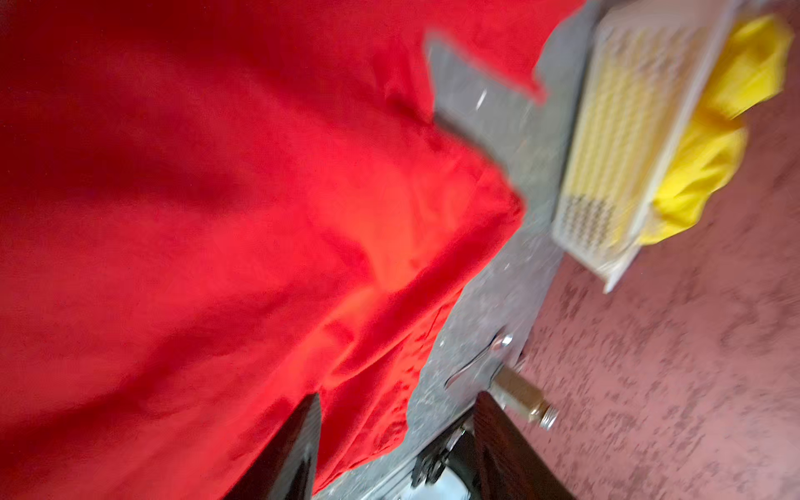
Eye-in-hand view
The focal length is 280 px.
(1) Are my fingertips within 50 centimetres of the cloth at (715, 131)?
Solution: Yes
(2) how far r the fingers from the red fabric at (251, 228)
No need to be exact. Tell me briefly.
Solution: That's about 9 centimetres.
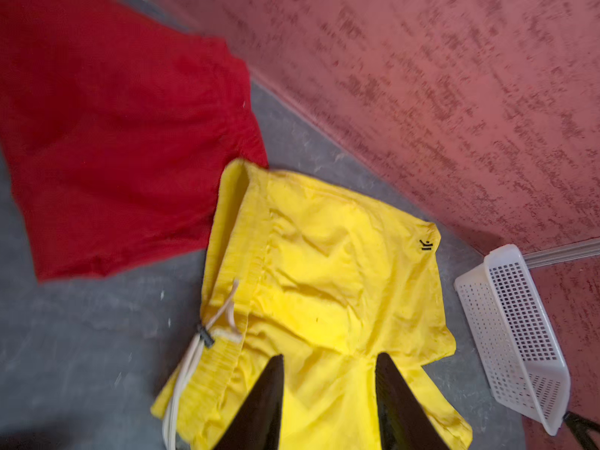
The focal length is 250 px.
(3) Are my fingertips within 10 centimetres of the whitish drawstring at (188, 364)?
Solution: No
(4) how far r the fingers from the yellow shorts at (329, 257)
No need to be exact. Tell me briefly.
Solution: That's about 32 centimetres.
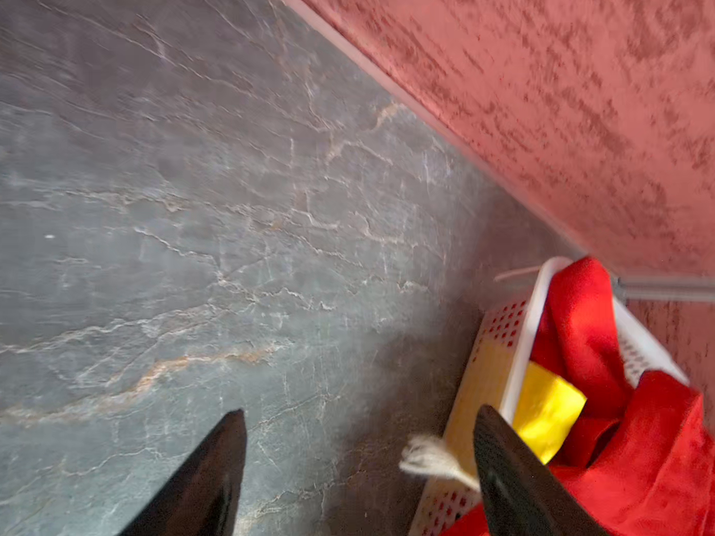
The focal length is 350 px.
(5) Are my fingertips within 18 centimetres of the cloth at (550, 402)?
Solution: No
